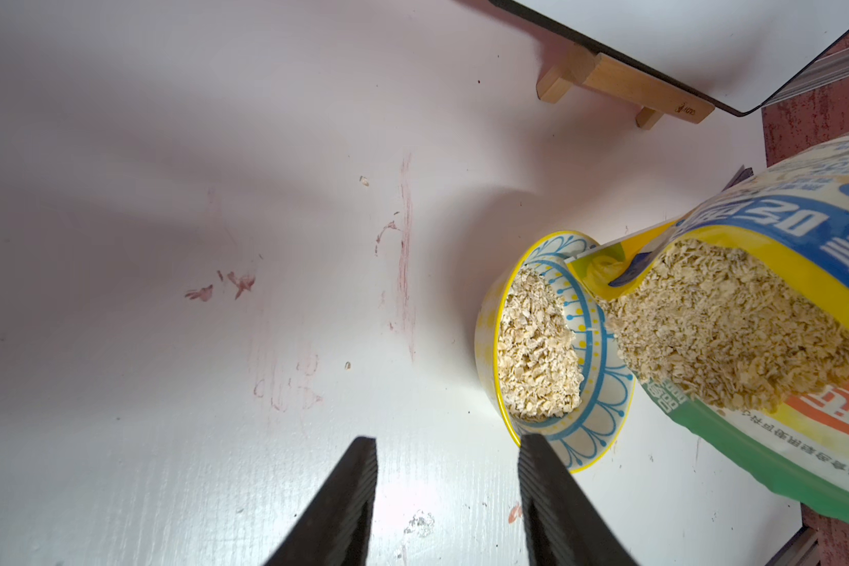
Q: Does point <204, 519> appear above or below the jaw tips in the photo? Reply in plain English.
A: Point <204, 519> appears below the jaw tips in the photo.
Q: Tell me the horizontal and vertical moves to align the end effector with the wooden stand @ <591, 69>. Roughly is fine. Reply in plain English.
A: The in-plane displacement between the gripper axis and the wooden stand @ <591, 69> amounts to 9 centimetres to the right and 9 centimetres up.
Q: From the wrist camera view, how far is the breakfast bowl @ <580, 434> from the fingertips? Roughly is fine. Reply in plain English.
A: Right now, the breakfast bowl @ <580, 434> is 13 centimetres from the gripper tips.
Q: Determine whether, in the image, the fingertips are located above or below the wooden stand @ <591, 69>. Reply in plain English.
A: In the image, the fingertips are below the wooden stand @ <591, 69>.
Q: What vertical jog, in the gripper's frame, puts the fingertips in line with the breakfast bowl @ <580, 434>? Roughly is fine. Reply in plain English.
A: The gripper's vertical error to the breakfast bowl @ <580, 434>, expressed in its own frame, is 8 centimetres down.
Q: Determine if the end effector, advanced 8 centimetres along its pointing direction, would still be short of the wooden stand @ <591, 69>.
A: Yes
